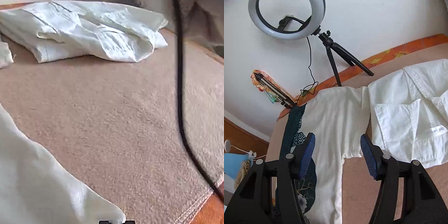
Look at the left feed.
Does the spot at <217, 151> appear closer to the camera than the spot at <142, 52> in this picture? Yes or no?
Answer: Yes.
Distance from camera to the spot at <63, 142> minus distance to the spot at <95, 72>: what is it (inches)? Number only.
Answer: -4.3
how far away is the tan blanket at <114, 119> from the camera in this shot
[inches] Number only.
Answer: 9.0
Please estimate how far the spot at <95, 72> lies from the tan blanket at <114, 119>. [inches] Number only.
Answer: 3.6
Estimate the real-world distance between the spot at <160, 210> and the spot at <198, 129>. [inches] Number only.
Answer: 4.7
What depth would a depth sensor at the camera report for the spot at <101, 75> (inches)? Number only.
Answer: 11.7
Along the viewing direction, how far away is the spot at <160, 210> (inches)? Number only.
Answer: 6.2
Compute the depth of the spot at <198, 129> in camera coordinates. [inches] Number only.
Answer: 9.9
